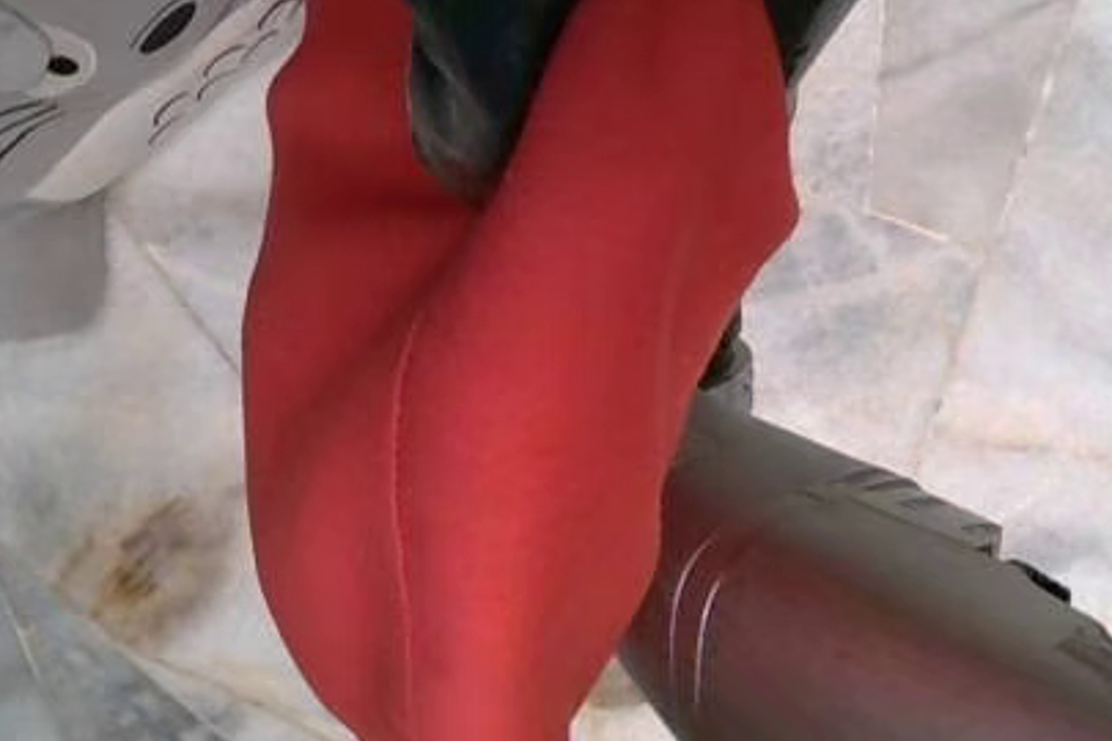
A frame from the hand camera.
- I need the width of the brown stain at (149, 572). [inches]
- about 3.7 inches
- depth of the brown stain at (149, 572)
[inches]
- about 36.0 inches
